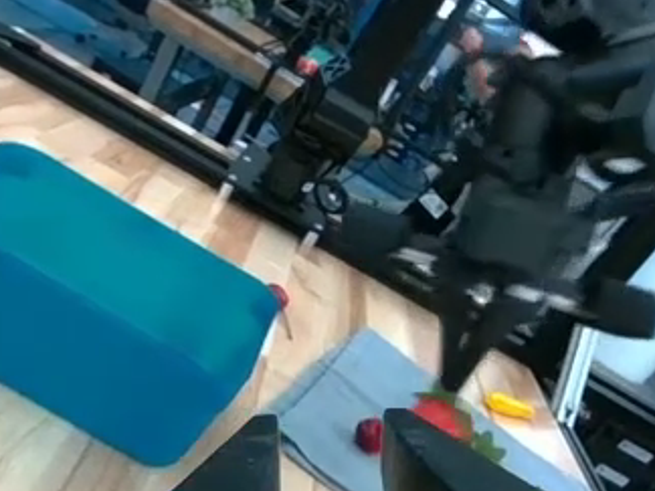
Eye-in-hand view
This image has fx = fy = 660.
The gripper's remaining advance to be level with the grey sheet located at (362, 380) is 14 inches.
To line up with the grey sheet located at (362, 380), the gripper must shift right.
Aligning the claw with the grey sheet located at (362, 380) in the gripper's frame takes 2 inches to the right and 6 inches down.
